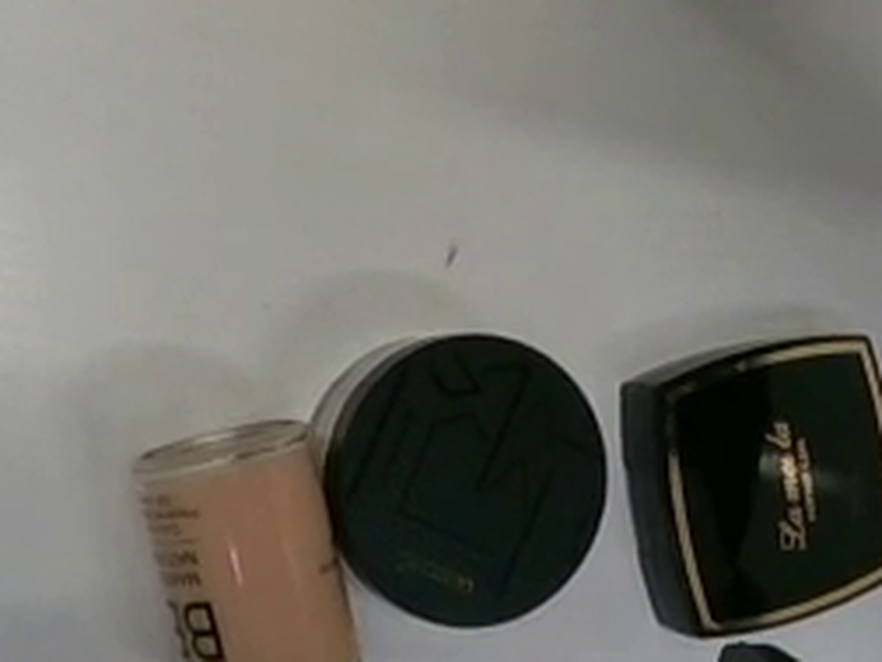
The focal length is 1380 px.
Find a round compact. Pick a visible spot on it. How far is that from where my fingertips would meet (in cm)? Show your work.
Where the fingertips would meet: at (332, 661), depth ≈ 14.9 cm
Round compact: at (463, 450), depth ≈ 28.5 cm
Ahead = object depth - fingertip depth = 28.5 - 14.9 = 13.6 cm
Right of the fingertips ≈ 2.2 cm
Down from the fingertips ≈ -2.8 cm
Straight-line distance = sqrt(ahead^2 + right^2 + down^2) = sqrt(13.6^2 + 2.2^2 + (-2.8)^2) = 14.1 cm
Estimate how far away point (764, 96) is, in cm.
33.5
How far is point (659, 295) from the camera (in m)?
0.33
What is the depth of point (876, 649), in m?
0.36
